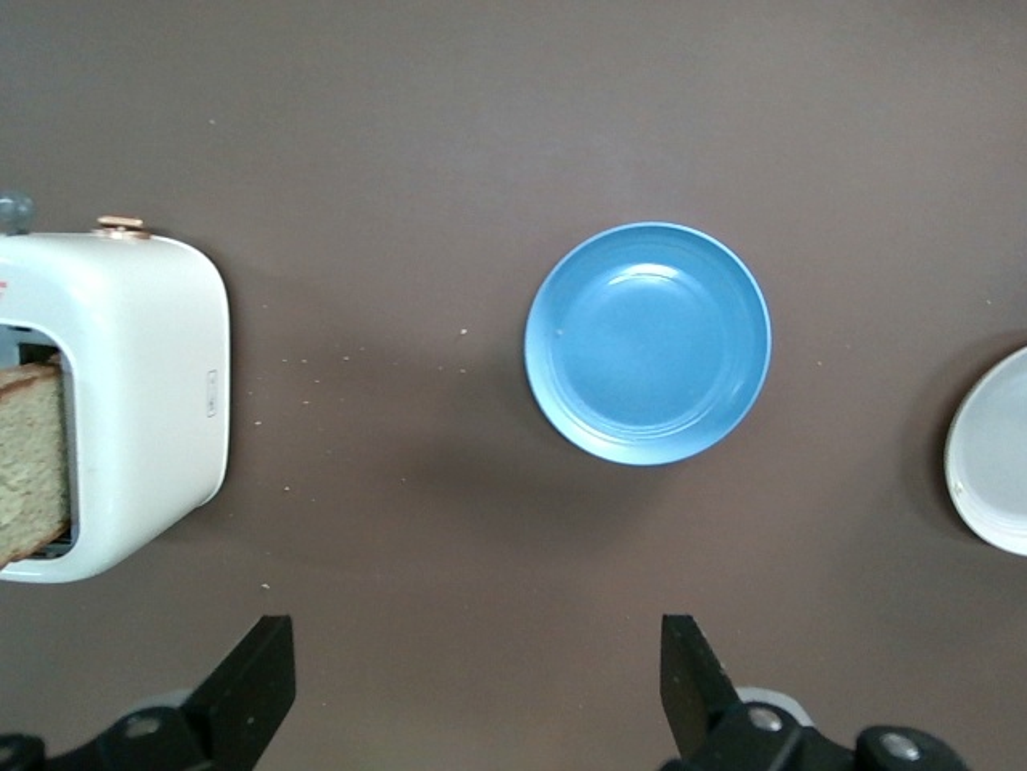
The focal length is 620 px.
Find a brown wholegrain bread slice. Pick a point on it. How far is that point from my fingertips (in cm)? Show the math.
Where the fingertips would meet: at (479, 627), depth: about 16.4 cm
Brown wholegrain bread slice: at (32, 458), depth: about 36.4 cm
Forward = object depth - fingertip depth = 36.4 - 16.4 = 20.0 cm
Right of the fingertips: about -27.7 cm
Down from the fingertips: about -2.3 cm
Total distance = sqrt(forward^2 + right^2 + down^2) = sqrt(20.0^2 + (-27.7)^2 + (-2.3)^2) = 34.2 cm
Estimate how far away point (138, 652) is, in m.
0.599
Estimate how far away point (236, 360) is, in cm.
53.5
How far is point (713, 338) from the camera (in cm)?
51.8
